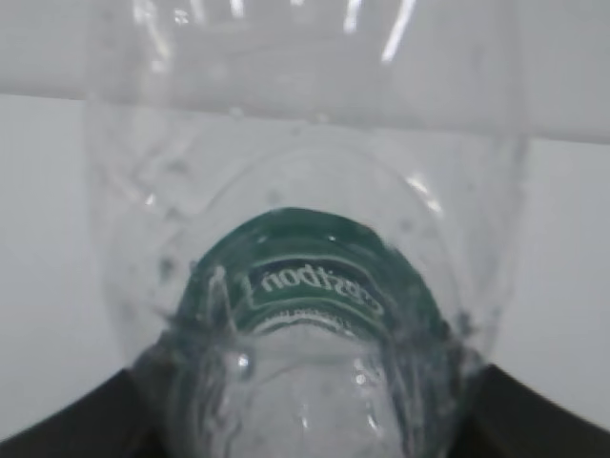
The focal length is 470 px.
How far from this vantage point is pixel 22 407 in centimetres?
18.3

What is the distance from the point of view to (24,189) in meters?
0.290

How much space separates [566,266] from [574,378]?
68 mm

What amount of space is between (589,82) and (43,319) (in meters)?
0.388

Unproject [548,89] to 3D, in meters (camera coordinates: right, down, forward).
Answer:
(0.184, -0.094, 0.361)

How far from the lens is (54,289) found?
9.01 inches

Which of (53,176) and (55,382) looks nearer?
(55,382)

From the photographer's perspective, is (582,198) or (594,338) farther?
(582,198)

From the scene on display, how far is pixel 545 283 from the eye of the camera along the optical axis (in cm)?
23.4

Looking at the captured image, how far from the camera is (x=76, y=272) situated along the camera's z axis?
23.7 cm

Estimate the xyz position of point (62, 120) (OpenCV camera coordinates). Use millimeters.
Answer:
(-184, -69, 355)

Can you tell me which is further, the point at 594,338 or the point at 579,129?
the point at 579,129

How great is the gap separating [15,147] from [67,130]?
3.5 cm

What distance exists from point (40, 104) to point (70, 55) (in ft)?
0.151

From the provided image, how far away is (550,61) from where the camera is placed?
34.8 cm

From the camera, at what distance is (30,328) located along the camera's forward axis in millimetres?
211

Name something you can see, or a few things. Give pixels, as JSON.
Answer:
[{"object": "bottle", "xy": [305, 287]}]

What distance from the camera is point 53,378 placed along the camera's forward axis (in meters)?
0.193
